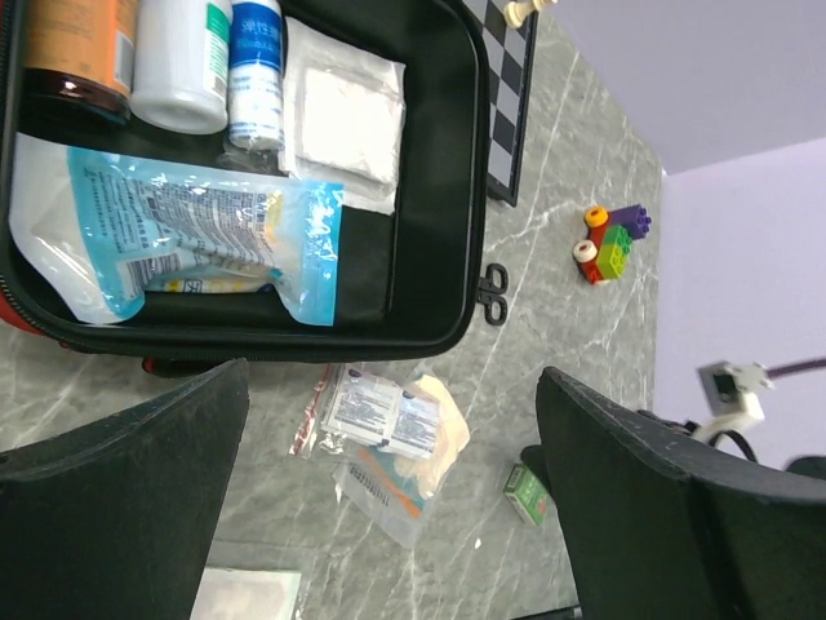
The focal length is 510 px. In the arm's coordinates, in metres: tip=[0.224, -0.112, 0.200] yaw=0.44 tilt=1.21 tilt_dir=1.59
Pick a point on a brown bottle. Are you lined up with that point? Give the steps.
Brown bottle: pixel (79, 39)
Where the gripper would land, going straight down: (155, 375)
Error right in the picture ≈ -0.063 m
Error up in the picture ≈ 0.139 m
Picture right, in the arm's axes = (cos(yaw), sin(yaw)) = (cos(0.44), sin(0.44)) = (0.905, 0.426)
Picture up, in the arm's axes = (-sin(yaw), cos(yaw)) = (-0.426, 0.905)
Move = error right · picture right + error up · picture up = -0.063 · (0.905, 0.426) + 0.139 · (-0.426, 0.905) = (-0.116, 0.099) m
New position = tip + move = (0.224, -0.112) + (-0.116, 0.099) = (0.108, -0.013) m
Length of the move = √((-0.116)² + 0.099²) = 0.153 m
Lined up (within 0.02 m)? 0.153 ≥ 0.02, so no
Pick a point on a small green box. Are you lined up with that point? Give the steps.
Small green box: pixel (525, 491)
Where the gripper would land, going straight down: (155, 375)
Error right in the picture ≈ 0.351 m
Error up in the picture ≈ -0.106 m
Picture right, in the arm's axes = (cos(yaw), sin(yaw)) = (cos(0.44), sin(0.44)) = (0.905, 0.426)
Picture up, in the arm's axes = (-sin(yaw), cos(yaw)) = (-0.426, 0.905)
Move = error right · picture right + error up · picture up = 0.351 · (0.905, 0.426) + (-0.106) · (-0.426, 0.905) = (0.363, 0.054) m
New position = tip + move = (0.224, -0.112) + (0.363, 0.054) = (0.587, -0.058) m
Length of the move = √(0.363² + 0.054²) = 0.367 m
Lined up (within 0.02 m)? 0.367 ≥ 0.02, so no
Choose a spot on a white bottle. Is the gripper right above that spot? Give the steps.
White bottle: pixel (182, 54)
Where the gripper would land, going straight down: (155, 375)
Error right in the picture ≈ -0.022 m (as if seen from straight overhead; perspective puts the point's pixel right of the landing spot)
Error up in the picture ≈ 0.152 m
Picture right, in the arm's axes = (cos(yaw), sin(yaw)) = (cos(0.44), sin(0.44)) = (0.905, 0.426)
Picture up, in the arm's axes = (-sin(yaw), cos(yaw)) = (-0.426, 0.905)
Move = error right · picture right + error up · picture up = -0.022 · (0.905, 0.426) + 0.152 · (-0.426, 0.905) = (-0.085, 0.128) m
New position = tip + move = (0.224, -0.112) + (-0.085, 0.128) = (0.139, 0.016) m
Length of the move = √((-0.085)² + 0.128²) = 0.154 m
Lined up (within 0.02 m)? 0.154 ≥ 0.02, so no
